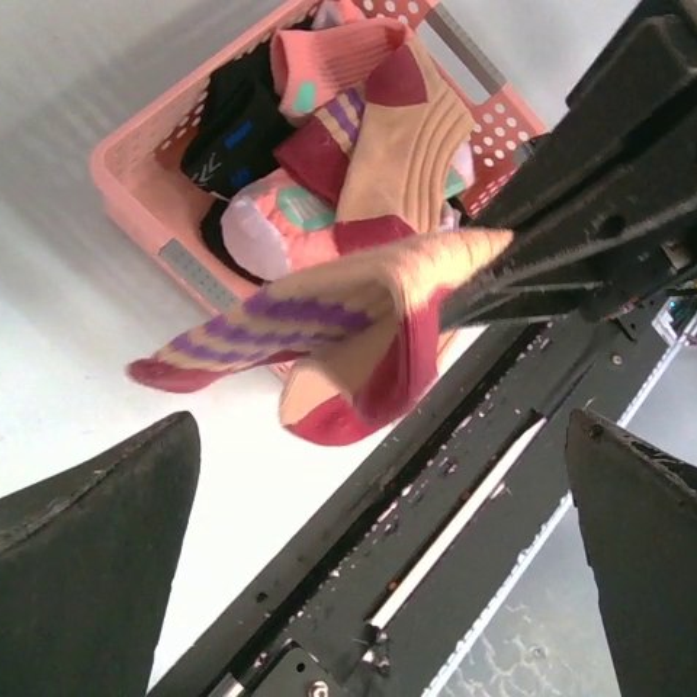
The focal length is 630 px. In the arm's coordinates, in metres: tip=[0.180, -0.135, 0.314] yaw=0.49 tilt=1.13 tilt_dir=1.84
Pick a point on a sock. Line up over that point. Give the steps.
Sock: at (323, 61)
Going straight down, the gripper lands at: (192, 458)
Offset right in the image ≈ 0.061 m
Offset up in the image ≈ 0.271 m
Image right, in the arm's axes = (cos(yaw), sin(yaw)) = (cos(0.49), sin(0.49)) = (0.882, 0.471)
Image up, in the arm's axes = (-sin(yaw), cos(yaw)) = (-0.471, 0.882)
Move = offset right × image right + offset up × image up = 0.061 × (0.882, 0.471) + 0.271 × (-0.471, 0.882) = (-0.074, 0.268) m
Target = tip + move = (0.180, -0.135) + (-0.074, 0.268) = (0.106, 0.133) m
Length of the move = √((-0.074)² + 0.268²) = 0.278 m
Lined up to begin with (within 0.02 m)? 0.278 ≥ 0.02, so no
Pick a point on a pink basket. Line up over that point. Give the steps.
Pink basket: at (164, 196)
Going straight down, the gripper lands at: (192, 458)
Offset right in the image ≈ -0.031 m
Offset up in the image ≈ 0.181 m
Image right, in the arm's axes = (cos(yaw), sin(yaw)) = (cos(0.49), sin(0.49)) = (0.882, 0.471)
Image up, in the arm's axes = (-sin(yaw), cos(yaw)) = (-0.471, 0.882)
Move = offset right × image right + offset up × image up = -0.031 × (0.882, 0.471) + 0.181 × (-0.471, 0.882) = (-0.113, 0.145) m
Target = tip + move = (0.180, -0.135) + (-0.113, 0.145) = (0.067, 0.010) m
Length of the move = √((-0.113)² + 0.145²) = 0.184 m
Lined up to begin with (within 0.02 m)? 0.184 ≥ 0.02, so no
